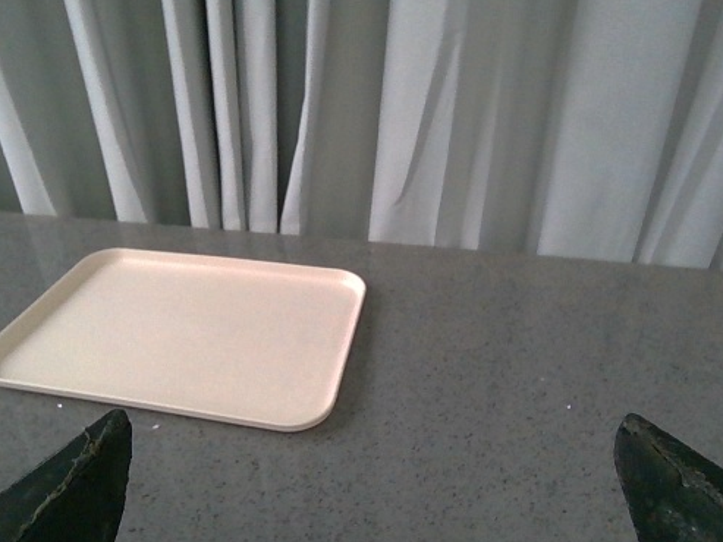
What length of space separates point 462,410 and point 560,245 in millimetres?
287

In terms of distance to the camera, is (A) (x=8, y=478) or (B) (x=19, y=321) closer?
(A) (x=8, y=478)

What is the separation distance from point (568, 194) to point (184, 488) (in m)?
0.469

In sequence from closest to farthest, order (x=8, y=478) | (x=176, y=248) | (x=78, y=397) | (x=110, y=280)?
(x=8, y=478), (x=78, y=397), (x=110, y=280), (x=176, y=248)

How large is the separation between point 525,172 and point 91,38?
0.477 m

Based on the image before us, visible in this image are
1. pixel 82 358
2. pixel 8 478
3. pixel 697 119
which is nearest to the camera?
pixel 8 478

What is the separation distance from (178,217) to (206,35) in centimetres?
23.3

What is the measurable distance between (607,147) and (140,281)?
485mm

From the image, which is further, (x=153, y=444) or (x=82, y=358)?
(x=82, y=358)

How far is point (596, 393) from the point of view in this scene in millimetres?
468

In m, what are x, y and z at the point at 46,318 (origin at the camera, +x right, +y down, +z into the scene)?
(-0.299, 0.045, 0.533)

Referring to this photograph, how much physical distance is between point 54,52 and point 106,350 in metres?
0.379

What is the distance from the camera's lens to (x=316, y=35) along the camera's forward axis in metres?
0.557

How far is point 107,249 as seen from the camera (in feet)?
2.059

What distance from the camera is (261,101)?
0.615 m

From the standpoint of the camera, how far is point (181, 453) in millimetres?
397

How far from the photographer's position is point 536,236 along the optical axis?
0.667 m

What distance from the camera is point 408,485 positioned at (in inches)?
15.02

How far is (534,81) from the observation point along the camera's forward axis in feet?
1.919

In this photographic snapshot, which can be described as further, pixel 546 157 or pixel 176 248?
pixel 176 248

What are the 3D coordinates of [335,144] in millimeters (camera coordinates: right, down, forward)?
(-30, -139, 649)

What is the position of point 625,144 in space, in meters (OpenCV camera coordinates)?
(0.250, -0.120, 0.574)

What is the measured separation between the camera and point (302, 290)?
1.931 ft
